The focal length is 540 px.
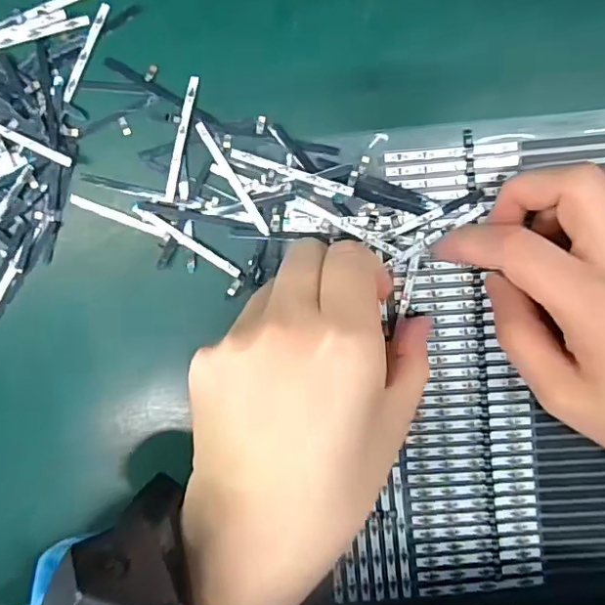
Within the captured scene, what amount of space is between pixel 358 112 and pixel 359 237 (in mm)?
58

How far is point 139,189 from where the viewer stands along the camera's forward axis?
26.0 cm

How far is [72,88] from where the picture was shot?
0.250m

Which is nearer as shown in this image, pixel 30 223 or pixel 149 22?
pixel 149 22

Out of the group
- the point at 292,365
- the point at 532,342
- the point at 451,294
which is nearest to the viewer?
the point at 292,365

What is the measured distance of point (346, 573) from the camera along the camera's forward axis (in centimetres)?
27.8

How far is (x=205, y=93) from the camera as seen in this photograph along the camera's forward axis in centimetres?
24.5

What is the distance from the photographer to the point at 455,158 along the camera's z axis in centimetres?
24.1

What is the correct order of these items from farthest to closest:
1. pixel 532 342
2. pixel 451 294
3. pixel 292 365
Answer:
pixel 451 294 → pixel 532 342 → pixel 292 365

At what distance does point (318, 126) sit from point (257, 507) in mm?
162

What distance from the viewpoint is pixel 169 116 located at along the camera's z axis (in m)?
0.248

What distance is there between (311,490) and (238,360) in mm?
51

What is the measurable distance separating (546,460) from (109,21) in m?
0.295

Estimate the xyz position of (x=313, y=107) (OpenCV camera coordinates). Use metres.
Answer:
(0.005, -0.093, 0.246)

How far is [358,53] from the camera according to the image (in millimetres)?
239

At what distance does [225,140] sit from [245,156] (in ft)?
0.043

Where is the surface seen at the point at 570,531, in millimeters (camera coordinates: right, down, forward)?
(131, 109, 278)

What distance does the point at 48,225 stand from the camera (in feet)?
0.879

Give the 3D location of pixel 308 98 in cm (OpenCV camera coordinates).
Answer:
(0.3, -9.7, 24.5)

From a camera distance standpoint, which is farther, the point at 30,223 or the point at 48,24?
the point at 30,223

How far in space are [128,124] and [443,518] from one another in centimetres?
24.3

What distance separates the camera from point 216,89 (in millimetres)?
245

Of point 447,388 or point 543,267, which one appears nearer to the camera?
point 543,267
